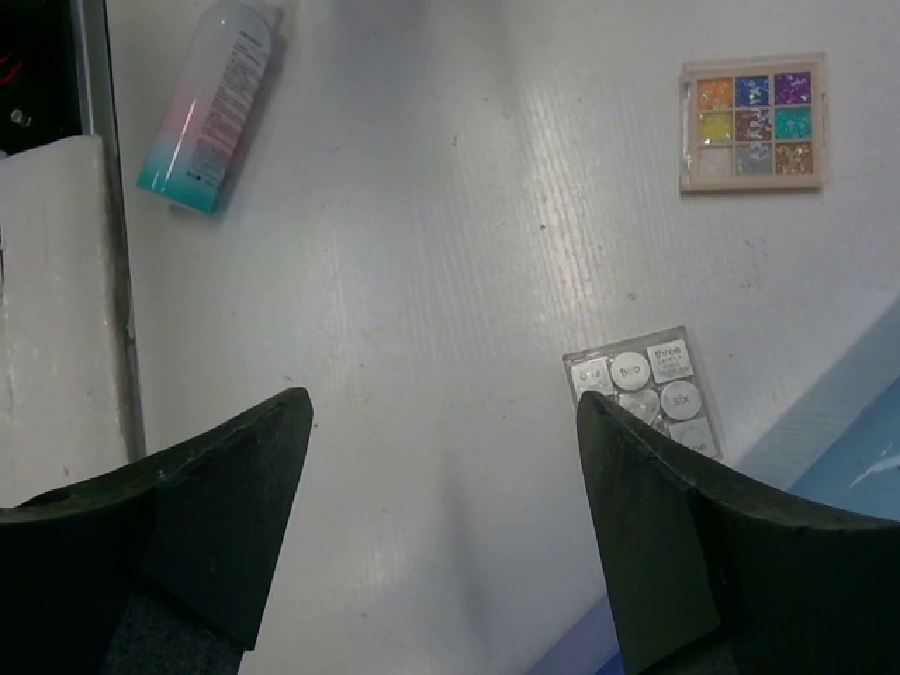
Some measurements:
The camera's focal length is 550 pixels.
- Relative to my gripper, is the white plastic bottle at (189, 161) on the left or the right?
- left
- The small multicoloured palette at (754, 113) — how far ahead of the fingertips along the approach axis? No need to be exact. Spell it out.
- twenty centimetres
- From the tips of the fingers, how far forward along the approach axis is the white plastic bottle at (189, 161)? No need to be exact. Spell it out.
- twenty-one centimetres
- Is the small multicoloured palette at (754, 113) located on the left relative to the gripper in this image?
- no
